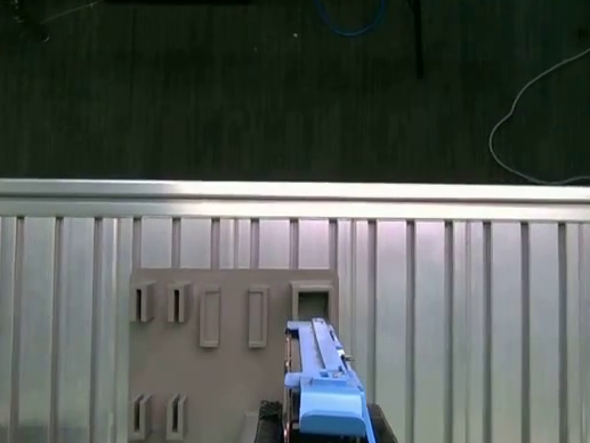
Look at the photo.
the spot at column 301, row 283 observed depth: 0.425 metres.
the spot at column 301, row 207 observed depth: 0.462 metres.
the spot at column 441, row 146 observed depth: 1.305 metres.
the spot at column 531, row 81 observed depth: 1.327 metres.
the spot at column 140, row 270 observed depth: 0.446 metres.
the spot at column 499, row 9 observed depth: 1.335 metres.
